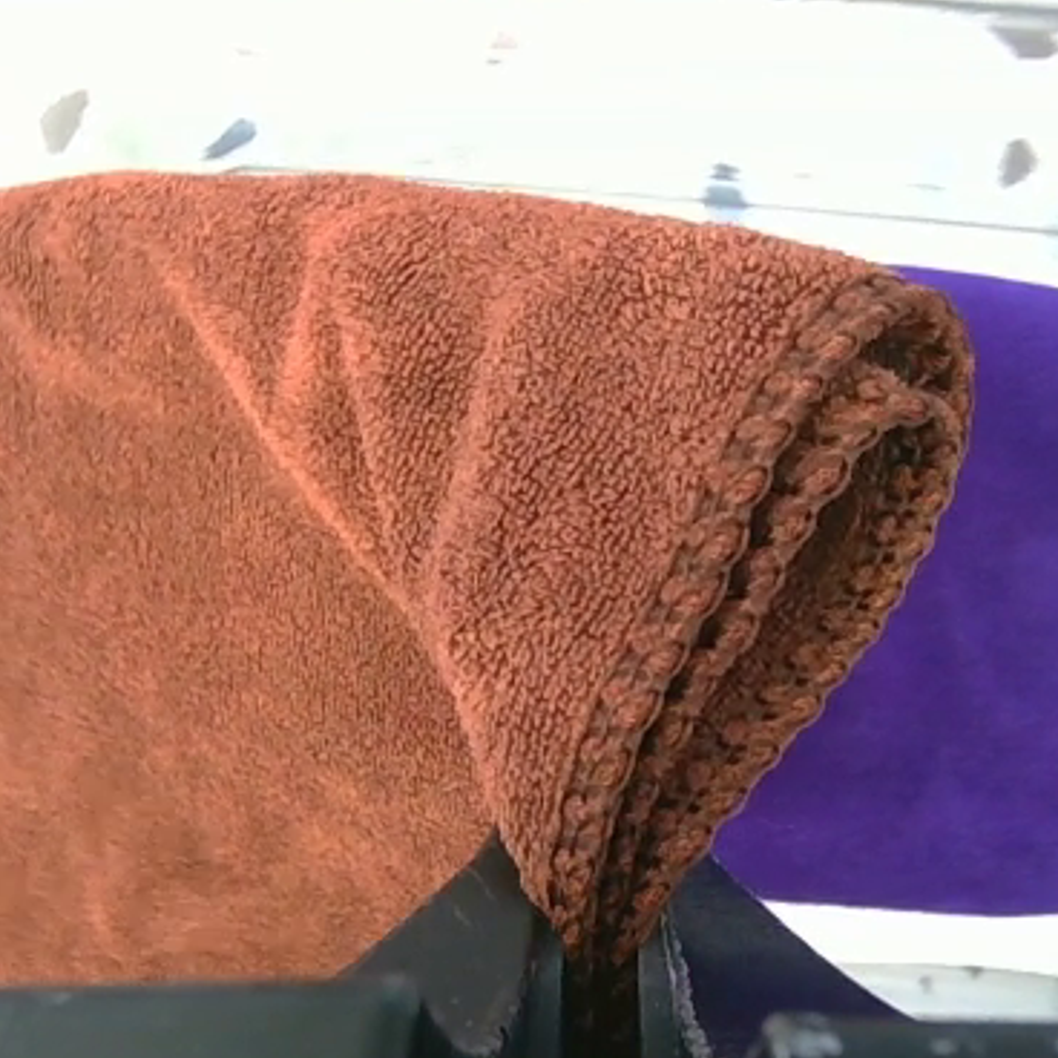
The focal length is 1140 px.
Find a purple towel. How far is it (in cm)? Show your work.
Pixel: (987, 769)
Edge pixels: (946, 909), (1004, 282)
Apparent size = sqrt((1004 - 946)^2 + (909 - 282)^2) = 630 px
Real size ≈ 14.5 cm
Depth = focal length * real size / apparent size = 1140 * 14.5 / 630 = 26.2 cm
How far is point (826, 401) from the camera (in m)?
0.096
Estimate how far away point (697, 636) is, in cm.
9.6
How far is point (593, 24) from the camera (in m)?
0.286
